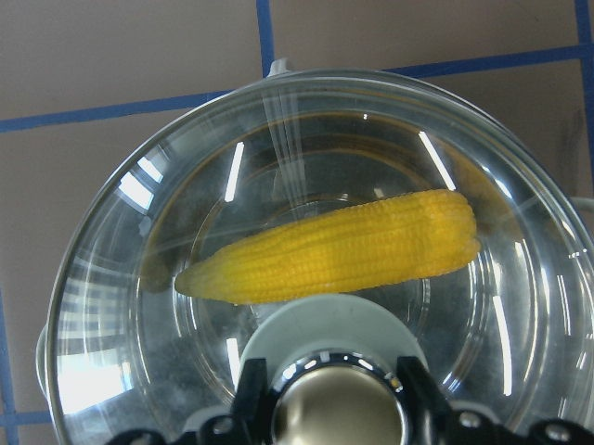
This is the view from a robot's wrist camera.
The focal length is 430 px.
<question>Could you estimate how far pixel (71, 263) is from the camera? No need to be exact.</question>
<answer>Roughly 20 cm</answer>
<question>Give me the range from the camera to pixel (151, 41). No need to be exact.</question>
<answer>Roughly 34 cm</answer>
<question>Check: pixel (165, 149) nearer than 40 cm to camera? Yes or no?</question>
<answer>Yes</answer>
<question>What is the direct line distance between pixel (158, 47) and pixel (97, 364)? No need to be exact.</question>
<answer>Roughly 24 cm</answer>
